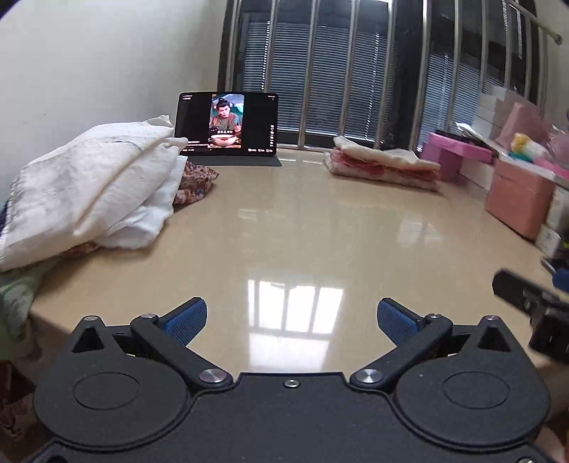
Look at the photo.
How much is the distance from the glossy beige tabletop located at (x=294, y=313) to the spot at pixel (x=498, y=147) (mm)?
Roughly 757 mm in a straight line.
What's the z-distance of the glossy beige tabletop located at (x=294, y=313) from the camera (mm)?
Maybe 200 mm.
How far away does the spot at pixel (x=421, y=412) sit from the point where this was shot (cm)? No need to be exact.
About 4 cm from the camera.
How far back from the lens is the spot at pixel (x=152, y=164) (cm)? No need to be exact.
Its depth is about 32 cm.
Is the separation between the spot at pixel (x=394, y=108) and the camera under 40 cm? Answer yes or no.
no
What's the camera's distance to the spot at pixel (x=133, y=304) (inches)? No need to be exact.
7 in, roughly.
